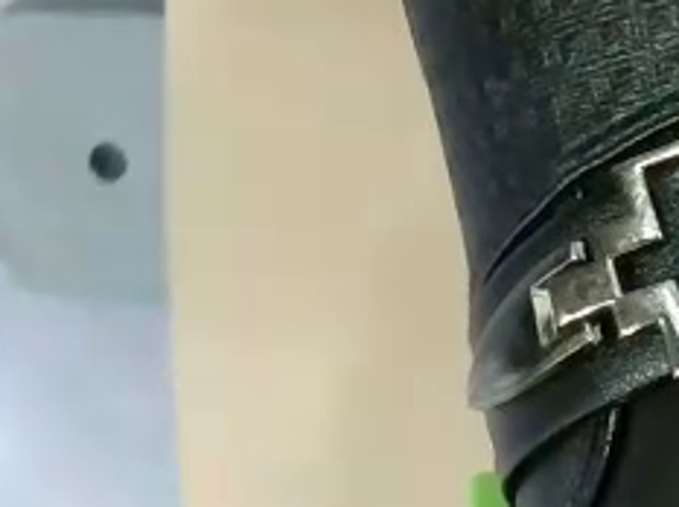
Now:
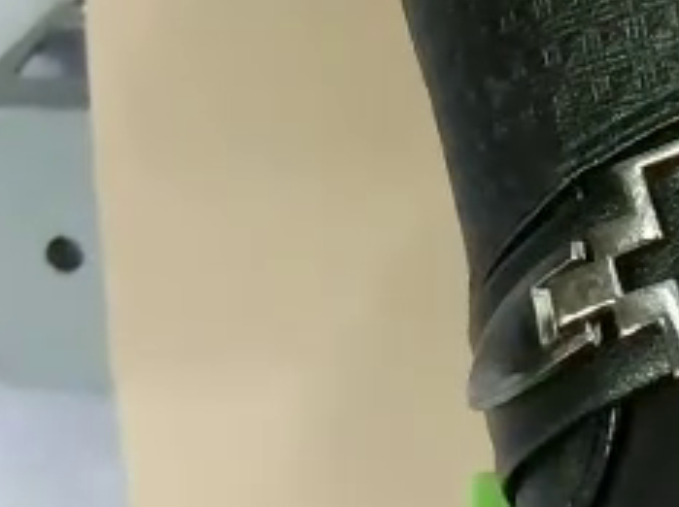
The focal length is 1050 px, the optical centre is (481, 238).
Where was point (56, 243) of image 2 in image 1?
[101, 149]
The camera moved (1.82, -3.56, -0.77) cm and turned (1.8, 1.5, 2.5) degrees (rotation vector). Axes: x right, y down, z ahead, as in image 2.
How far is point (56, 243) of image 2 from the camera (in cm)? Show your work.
Same point in image 1: (101, 149)
Lens distortion: too large to triangulate
Depth by eye ≈ 84.0 cm
